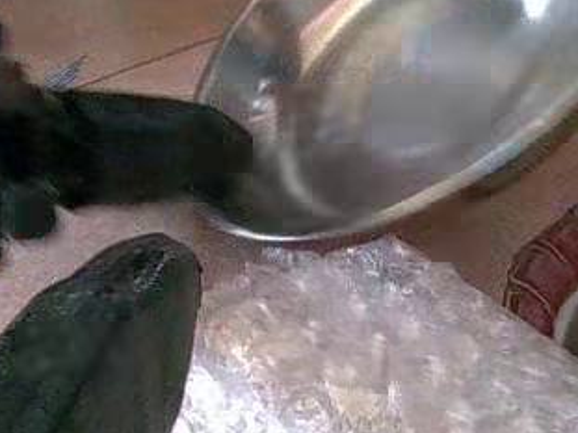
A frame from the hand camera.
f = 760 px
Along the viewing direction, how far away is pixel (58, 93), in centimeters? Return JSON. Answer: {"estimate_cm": 18.4}
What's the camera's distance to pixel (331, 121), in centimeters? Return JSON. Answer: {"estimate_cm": 24.3}
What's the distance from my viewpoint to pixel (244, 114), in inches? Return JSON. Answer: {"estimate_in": 10.2}
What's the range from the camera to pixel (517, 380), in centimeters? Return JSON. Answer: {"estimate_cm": 12.8}
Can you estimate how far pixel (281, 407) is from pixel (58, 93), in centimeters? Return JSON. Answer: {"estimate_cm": 9.7}
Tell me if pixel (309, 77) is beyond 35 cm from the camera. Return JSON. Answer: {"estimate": false}
